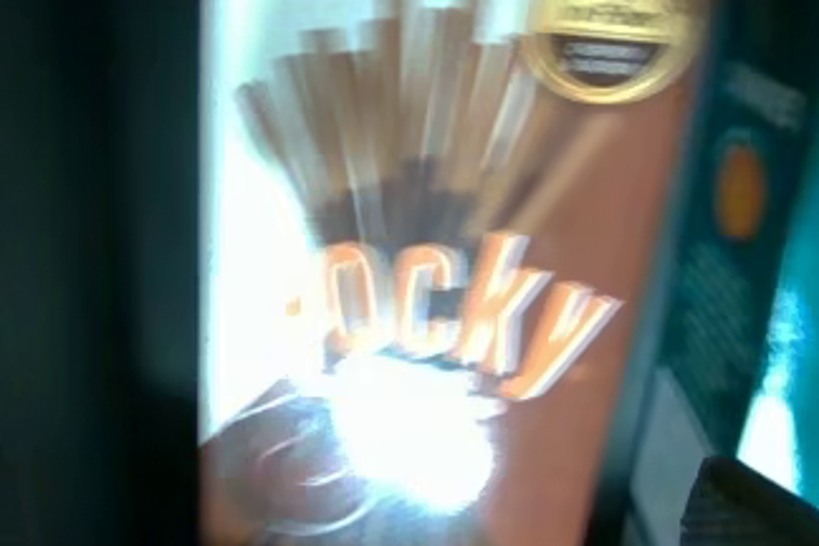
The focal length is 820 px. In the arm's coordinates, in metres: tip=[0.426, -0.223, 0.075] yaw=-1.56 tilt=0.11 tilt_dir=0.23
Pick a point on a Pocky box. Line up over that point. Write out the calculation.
Pocky box: pixel (451, 64)
Spot straight below the gripper: (354, 294)
Error right in the picture ≈ 0.014 m
Error up in the picture ≈ 0.041 m
Picture right, in the arm's axes = (cos(yaw), sin(yaw)) = (cos(-1.56), sin(-1.56)) = (0.011, -1.000)
Picture up, in the arm's axes = (-sin(yaw), cos(yaw)) = (1.000, 0.011)
Move = error right * picture right + error up * picture up = 0.014 * (0.011, -1.000) + 0.041 * (1.000, 0.011) = (0.041, -0.014) m
Target = tip + move = (0.426, -0.223) + (0.041, -0.014) = (0.467, -0.237) m
Length of the move = sqrt(0.041^2 + (-0.014)^2) = 0.043 m
Lined up to begin with (within 0.02 m)? 0.043 >= 0.02, so no
